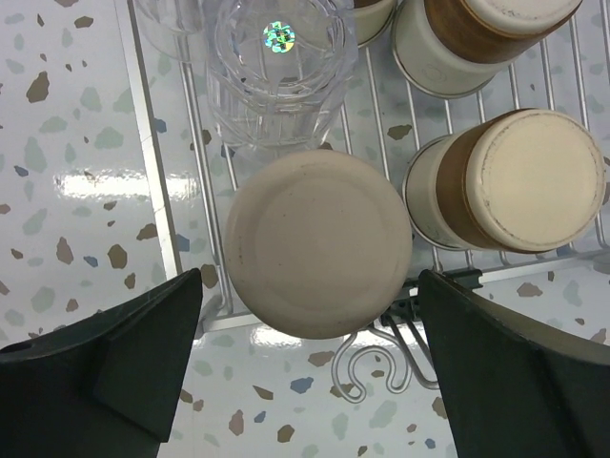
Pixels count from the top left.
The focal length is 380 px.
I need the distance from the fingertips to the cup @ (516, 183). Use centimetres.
10.2 cm

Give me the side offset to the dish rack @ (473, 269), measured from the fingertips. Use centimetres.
10.2 cm to the right

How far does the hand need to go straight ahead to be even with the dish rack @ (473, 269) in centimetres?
5.1 cm

